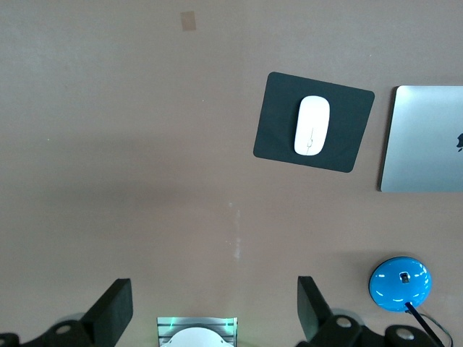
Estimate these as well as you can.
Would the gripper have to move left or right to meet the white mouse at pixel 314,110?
right
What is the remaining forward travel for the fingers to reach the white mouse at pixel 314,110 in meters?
0.366 m
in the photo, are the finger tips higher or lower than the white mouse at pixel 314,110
lower
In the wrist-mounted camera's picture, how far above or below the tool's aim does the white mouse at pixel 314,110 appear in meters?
up by 0.153 m
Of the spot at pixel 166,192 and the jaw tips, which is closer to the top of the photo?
the spot at pixel 166,192
